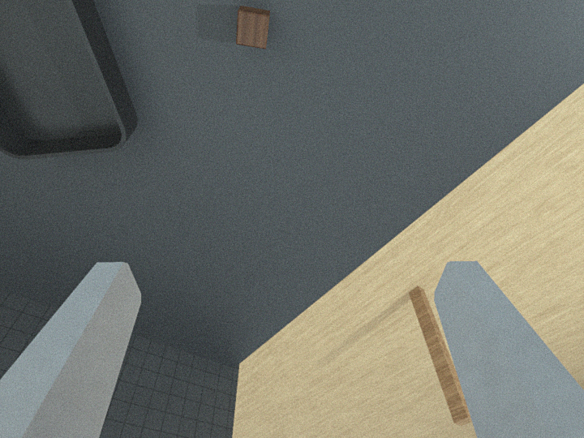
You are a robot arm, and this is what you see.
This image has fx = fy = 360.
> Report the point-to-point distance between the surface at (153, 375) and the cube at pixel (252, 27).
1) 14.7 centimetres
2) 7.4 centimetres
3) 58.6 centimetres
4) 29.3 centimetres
3
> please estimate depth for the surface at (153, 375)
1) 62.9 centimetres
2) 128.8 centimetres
1
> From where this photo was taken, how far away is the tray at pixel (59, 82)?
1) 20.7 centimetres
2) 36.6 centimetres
2
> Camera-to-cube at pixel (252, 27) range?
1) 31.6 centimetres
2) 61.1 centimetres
1
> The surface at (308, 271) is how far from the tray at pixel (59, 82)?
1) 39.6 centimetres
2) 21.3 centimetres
1
